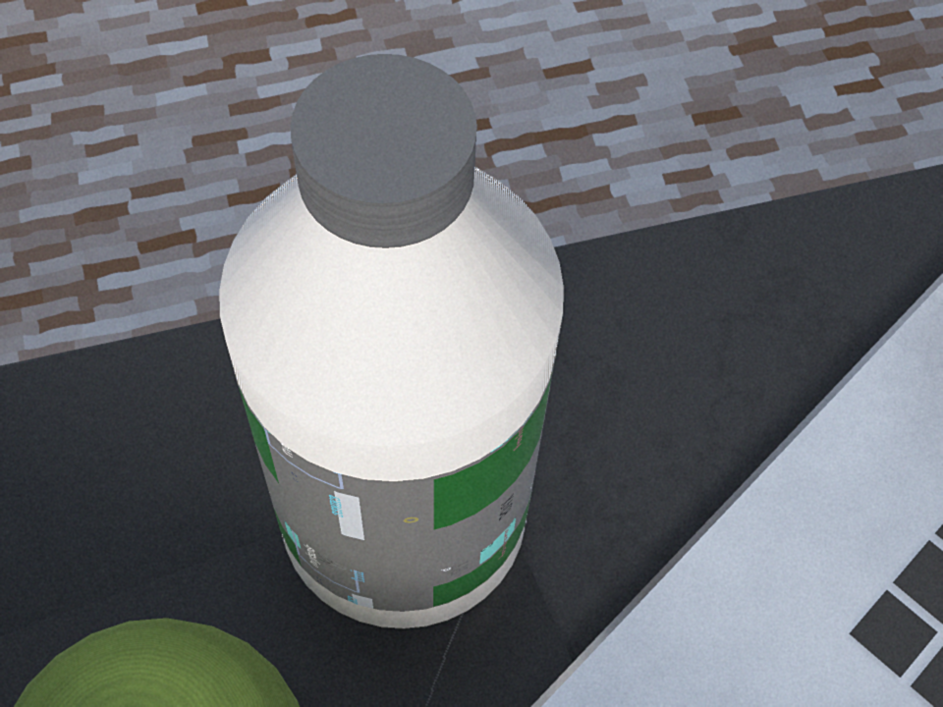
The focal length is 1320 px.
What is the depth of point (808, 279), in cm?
40.0
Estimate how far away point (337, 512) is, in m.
0.277
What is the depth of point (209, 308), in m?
1.123
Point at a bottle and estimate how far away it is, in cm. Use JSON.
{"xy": [394, 346], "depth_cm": 23.1}
